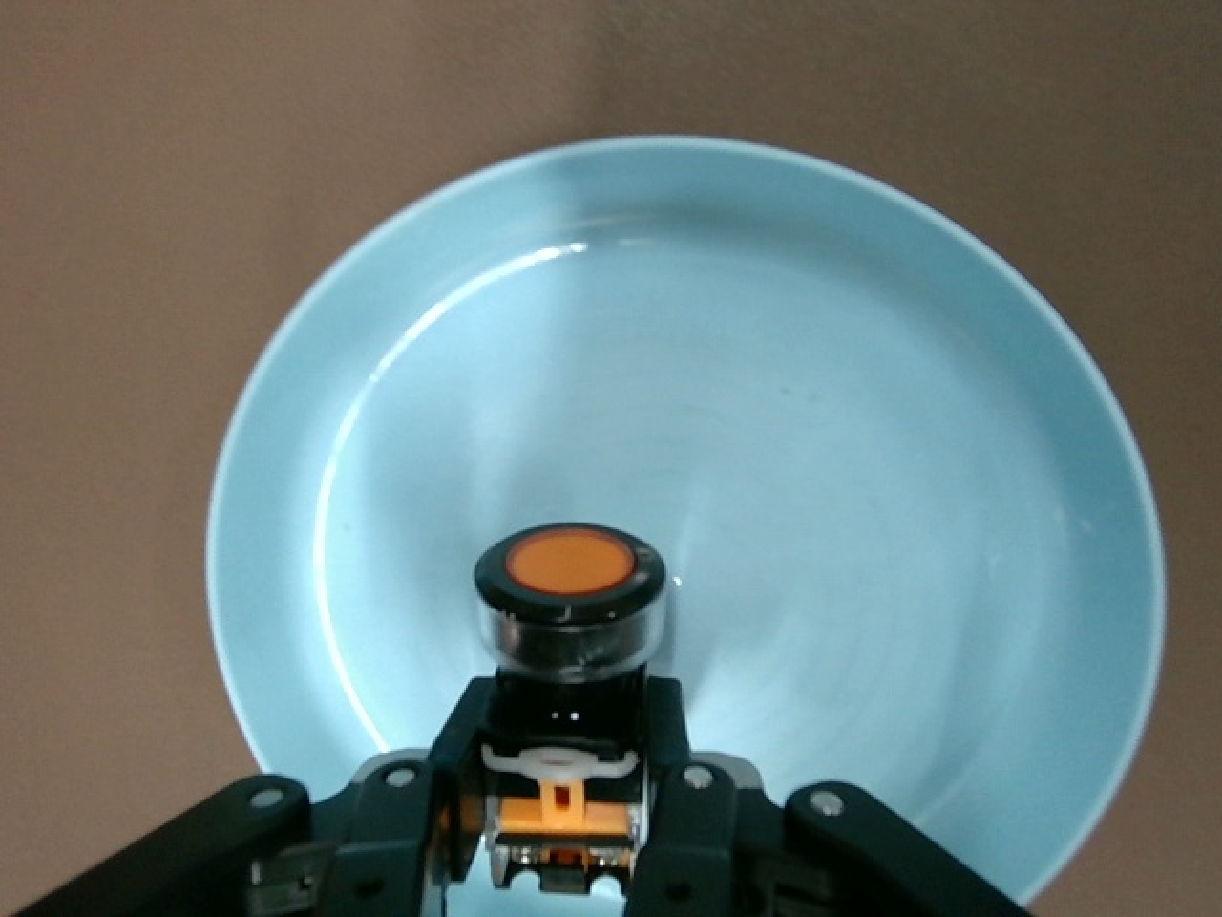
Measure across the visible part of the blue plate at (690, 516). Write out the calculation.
True span ≈ 17.3 cm
Edge pixels: (230, 426), (1163, 565)
Span in the image = √((1163 − 230)² + (565 − 426)²) = 943 px
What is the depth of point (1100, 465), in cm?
13.0
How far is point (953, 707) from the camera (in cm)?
15.7
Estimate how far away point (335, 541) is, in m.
0.162
